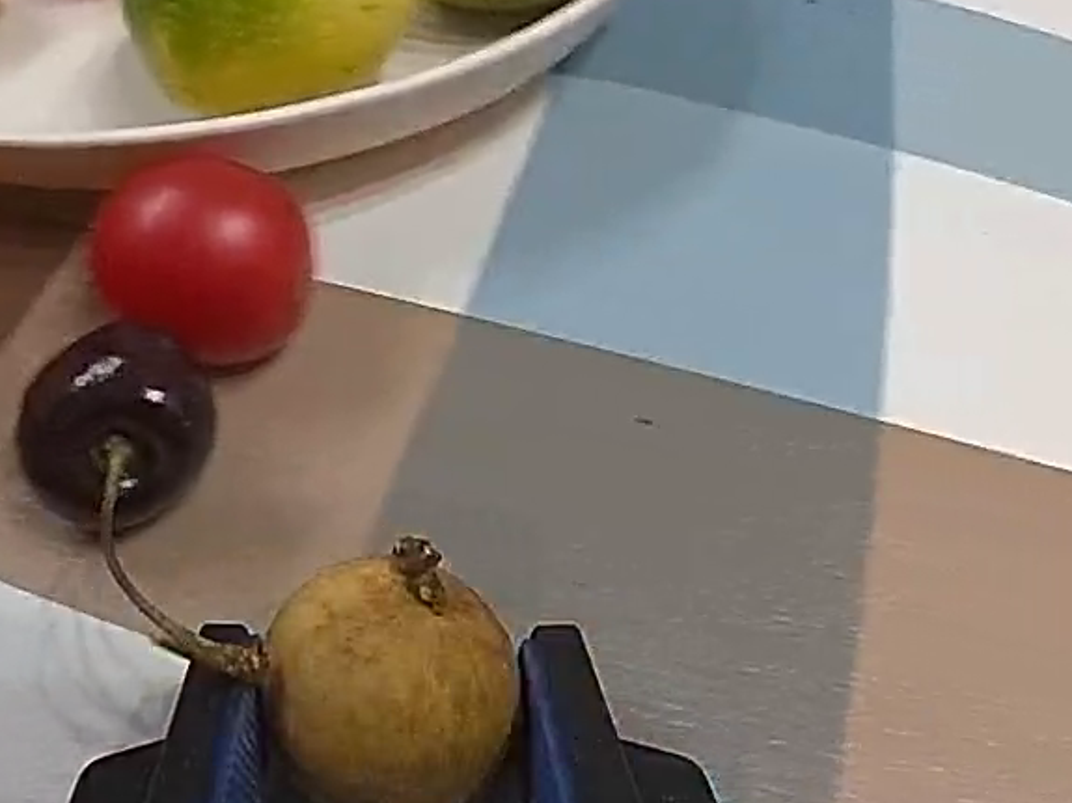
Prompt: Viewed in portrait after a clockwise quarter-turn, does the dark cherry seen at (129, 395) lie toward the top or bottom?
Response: top

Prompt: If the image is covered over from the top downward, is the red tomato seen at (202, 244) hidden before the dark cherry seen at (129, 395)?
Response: yes

